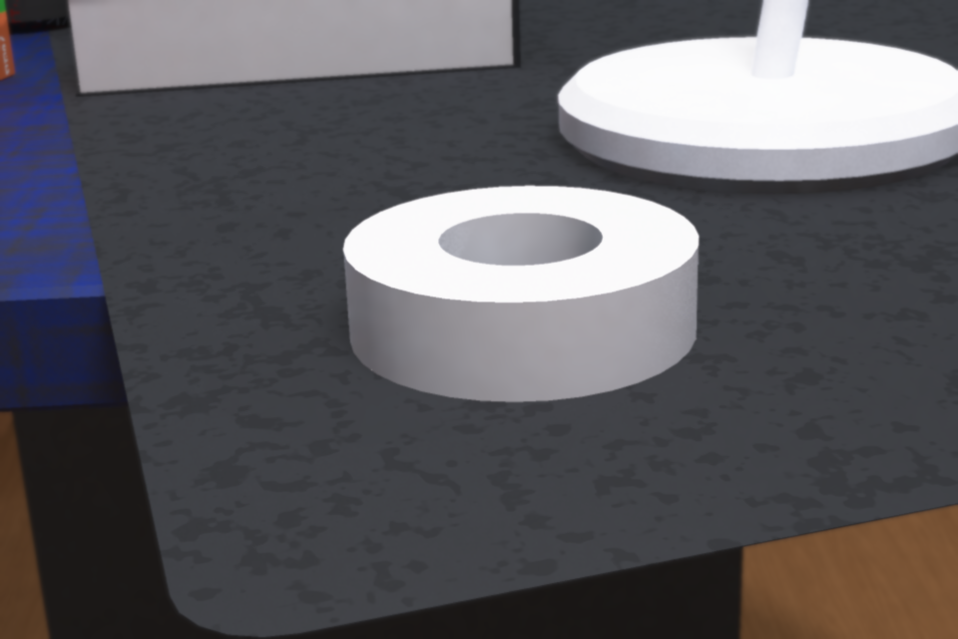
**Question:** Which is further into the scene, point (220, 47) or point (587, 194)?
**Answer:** Point (220, 47)

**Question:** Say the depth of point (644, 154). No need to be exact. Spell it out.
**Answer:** Fifteen inches

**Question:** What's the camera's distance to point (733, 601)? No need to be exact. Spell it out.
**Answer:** Fifty-two inches

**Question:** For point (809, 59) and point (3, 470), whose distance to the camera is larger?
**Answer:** Point (3, 470)

